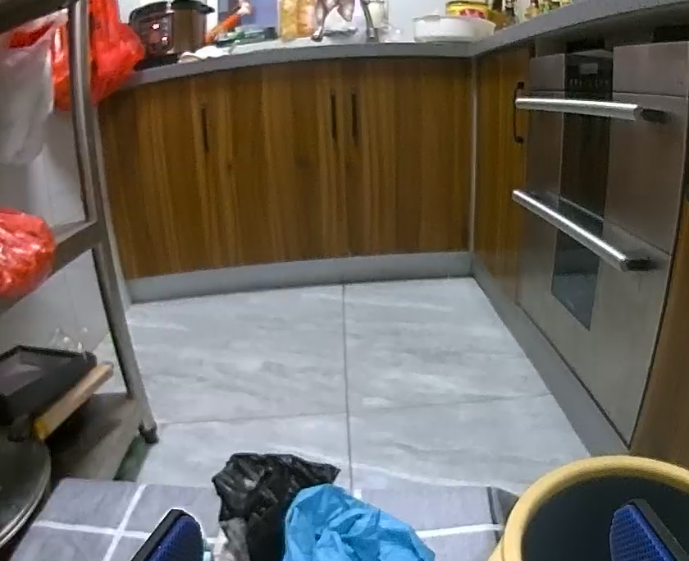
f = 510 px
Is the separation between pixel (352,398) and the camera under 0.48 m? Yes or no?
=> no
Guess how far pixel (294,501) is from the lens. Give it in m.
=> about 0.38 m
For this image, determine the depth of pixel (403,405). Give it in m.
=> about 1.02 m
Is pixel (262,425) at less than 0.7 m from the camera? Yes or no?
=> no
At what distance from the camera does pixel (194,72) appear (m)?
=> about 1.45 m
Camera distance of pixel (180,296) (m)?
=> about 1.72 m
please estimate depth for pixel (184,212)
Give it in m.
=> about 1.62 m
